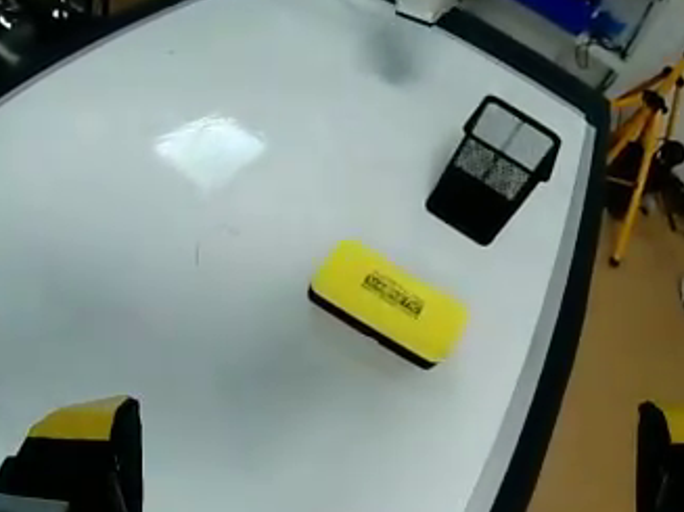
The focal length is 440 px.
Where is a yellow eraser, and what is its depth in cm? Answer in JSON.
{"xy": [404, 312], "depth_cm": 29.8}
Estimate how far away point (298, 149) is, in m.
0.405
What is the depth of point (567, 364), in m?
0.345
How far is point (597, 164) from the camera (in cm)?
56.3
